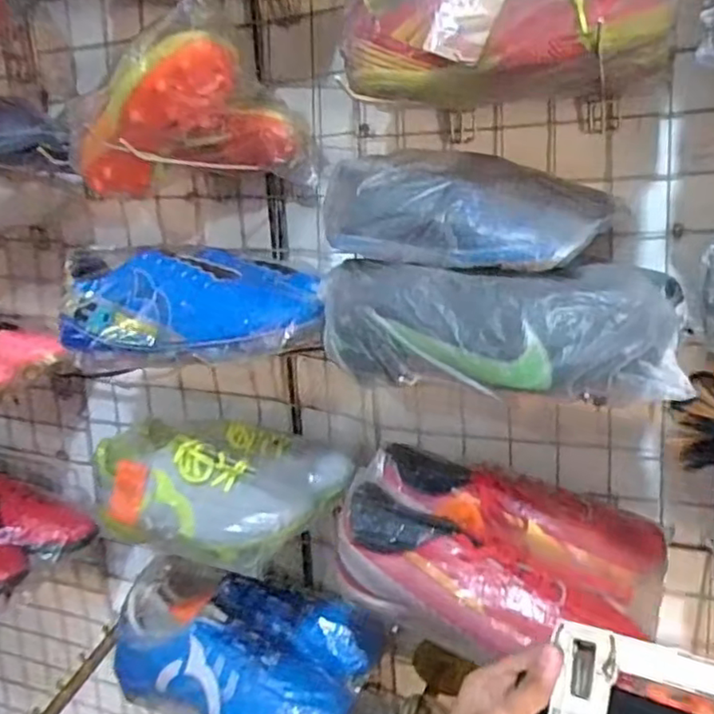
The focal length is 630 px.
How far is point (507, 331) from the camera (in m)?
0.45
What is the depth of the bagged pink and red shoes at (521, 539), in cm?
52.6
